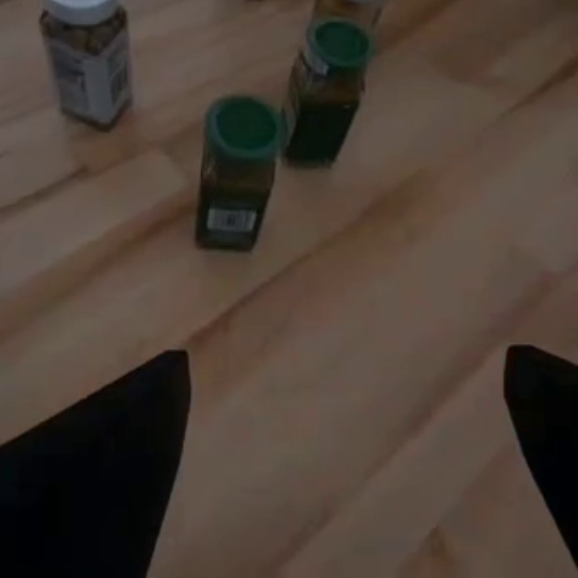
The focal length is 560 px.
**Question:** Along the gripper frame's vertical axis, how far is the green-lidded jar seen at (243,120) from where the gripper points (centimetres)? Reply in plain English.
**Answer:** In the gripper's own frame, the green-lidded jar seen at (243,120)'s up/down displacement from the approach line is 2.8 centimetres up.

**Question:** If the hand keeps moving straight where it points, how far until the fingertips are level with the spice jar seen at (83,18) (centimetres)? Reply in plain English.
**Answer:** For the fingertips to be even with the spice jar seen at (83,18), the arm must advance 26.5 centimetres.

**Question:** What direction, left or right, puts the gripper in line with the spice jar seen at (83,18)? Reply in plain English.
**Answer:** With the gripper as reference, the spice jar seen at (83,18) sits to the left.

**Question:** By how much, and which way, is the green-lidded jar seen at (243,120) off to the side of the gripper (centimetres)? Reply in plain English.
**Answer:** To be in line with the green-lidded jar seen at (243,120), the fingertips should slide 4.1 centimetres left.

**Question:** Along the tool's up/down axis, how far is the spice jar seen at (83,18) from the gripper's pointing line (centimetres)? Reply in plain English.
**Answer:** In the gripper's frame, the spice jar seen at (83,18) sits relative to its pointing line, up or down, at 8.4 centimetres up.

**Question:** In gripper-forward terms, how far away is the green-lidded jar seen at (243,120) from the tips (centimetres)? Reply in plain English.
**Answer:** In the pointing direction, the distance still to close between the jaws and the green-lidded jar seen at (243,120) is 22.4 centimetres.

